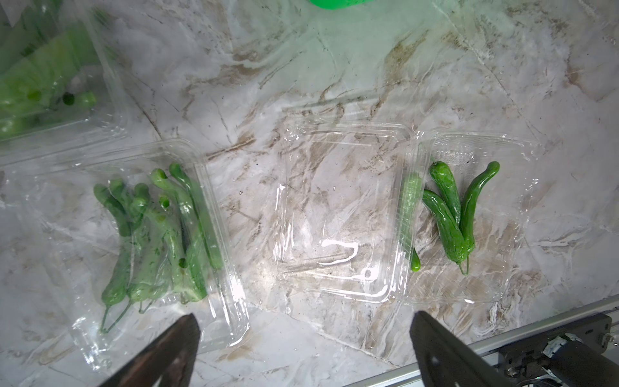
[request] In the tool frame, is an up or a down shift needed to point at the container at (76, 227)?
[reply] down
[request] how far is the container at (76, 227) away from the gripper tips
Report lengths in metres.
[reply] around 0.260 m
